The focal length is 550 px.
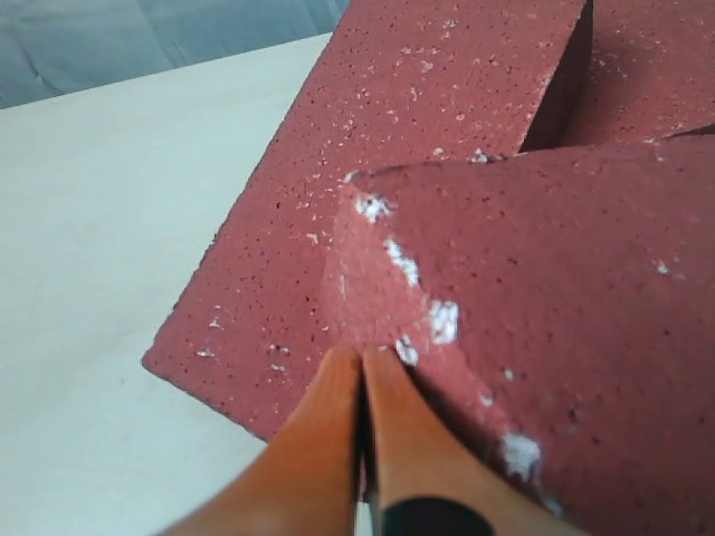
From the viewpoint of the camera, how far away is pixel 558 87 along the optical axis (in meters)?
0.251

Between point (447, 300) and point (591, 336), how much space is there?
2.5cm

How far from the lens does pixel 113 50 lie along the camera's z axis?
0.448 metres

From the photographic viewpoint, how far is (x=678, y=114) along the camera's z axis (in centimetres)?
28.6

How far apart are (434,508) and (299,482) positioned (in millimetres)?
17

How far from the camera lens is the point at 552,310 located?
0.098 m

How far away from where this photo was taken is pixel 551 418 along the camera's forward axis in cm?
8.9

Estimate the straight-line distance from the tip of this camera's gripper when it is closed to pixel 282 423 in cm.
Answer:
10.3

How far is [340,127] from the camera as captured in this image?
0.262 meters

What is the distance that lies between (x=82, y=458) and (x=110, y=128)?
218 mm

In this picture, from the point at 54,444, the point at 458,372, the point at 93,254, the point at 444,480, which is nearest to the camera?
the point at 444,480

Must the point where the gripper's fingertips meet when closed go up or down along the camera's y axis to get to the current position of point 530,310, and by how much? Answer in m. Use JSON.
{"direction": "up", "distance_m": 0.020}

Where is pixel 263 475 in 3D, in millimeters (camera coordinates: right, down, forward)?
(-12, 30, 71)

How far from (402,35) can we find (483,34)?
40 mm

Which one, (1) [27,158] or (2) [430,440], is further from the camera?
(1) [27,158]

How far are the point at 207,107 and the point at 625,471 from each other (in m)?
0.355

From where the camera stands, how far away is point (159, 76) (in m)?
0.404

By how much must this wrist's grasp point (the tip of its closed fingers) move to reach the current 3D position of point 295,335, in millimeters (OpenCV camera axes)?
(-26, 6, 104)

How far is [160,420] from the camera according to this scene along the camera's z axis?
273 mm

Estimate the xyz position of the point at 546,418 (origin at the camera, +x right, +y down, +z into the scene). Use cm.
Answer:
(3.1, 2.8, 8.9)

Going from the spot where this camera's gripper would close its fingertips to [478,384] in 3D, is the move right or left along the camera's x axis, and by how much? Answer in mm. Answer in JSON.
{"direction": "right", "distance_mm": 19}

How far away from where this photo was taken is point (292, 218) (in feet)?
0.815

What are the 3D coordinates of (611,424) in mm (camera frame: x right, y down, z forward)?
(41, 29, 88)

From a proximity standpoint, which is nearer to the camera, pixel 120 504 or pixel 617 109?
pixel 120 504

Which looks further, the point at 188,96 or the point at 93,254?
the point at 188,96

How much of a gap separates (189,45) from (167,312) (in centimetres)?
25.9

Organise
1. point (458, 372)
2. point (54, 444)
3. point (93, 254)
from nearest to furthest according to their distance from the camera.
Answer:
1. point (458, 372)
2. point (54, 444)
3. point (93, 254)
